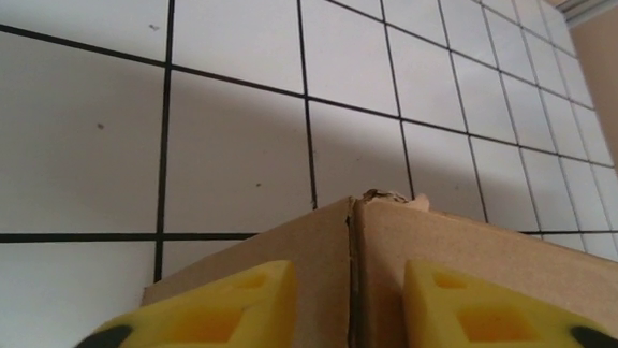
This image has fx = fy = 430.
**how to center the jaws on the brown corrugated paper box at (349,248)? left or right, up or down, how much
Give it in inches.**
Right 0.0 inches and up 0.2 inches.

